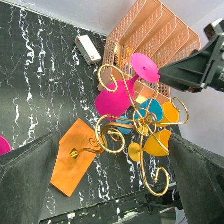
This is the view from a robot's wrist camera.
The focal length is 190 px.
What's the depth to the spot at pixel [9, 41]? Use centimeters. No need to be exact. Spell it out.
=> fifty-nine centimetres
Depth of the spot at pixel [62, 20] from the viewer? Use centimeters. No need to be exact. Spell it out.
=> seventy-six centimetres
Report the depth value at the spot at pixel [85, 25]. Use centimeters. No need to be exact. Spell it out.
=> eighty-two centimetres
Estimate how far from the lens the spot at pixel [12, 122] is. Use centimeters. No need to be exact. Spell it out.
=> fifty-one centimetres
